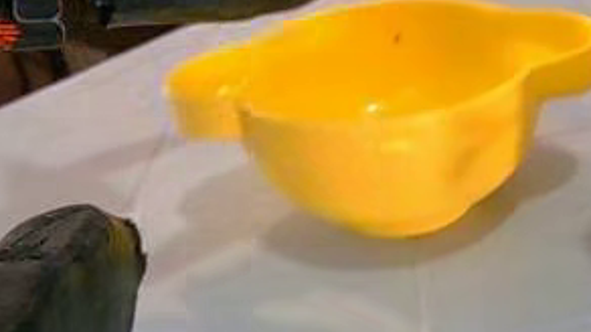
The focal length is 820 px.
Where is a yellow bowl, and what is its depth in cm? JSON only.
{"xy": [365, 148], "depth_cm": 23.7}
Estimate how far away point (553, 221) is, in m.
0.281
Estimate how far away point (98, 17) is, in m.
0.209
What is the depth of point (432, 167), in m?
0.243
